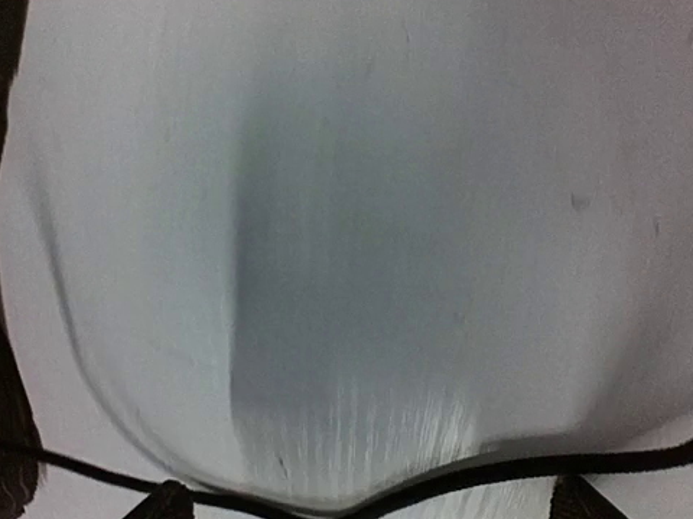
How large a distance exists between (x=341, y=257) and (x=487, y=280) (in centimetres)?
2.8

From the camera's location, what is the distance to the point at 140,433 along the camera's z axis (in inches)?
5.25

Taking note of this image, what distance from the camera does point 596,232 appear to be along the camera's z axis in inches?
3.09

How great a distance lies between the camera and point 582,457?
89mm

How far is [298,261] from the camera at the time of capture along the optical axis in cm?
10.0

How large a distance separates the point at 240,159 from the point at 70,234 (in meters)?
0.062

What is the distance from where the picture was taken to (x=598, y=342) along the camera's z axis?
0.083 metres

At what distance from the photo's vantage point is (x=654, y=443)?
83 millimetres

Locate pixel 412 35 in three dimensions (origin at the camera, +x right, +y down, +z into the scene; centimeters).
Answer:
(1.1, -4.0, 8.1)

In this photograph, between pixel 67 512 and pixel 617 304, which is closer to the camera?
pixel 617 304

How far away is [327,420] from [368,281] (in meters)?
0.035

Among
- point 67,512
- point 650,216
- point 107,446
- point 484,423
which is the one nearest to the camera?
point 650,216

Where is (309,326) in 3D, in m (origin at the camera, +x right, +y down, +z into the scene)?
(-0.008, 0.014, 0.103)

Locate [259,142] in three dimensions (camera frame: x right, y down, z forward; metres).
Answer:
(-0.018, -0.023, 0.097)

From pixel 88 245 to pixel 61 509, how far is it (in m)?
0.134

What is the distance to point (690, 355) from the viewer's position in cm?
7.7

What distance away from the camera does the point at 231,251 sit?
0.105 m

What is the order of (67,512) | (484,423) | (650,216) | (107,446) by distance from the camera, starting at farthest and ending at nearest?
(67,512)
(107,446)
(484,423)
(650,216)

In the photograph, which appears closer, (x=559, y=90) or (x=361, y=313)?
(x=559, y=90)

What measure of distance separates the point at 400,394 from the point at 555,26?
76mm

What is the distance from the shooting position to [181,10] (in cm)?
9.6

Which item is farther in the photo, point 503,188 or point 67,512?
point 67,512

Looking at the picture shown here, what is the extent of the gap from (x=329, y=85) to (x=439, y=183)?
2.7 cm
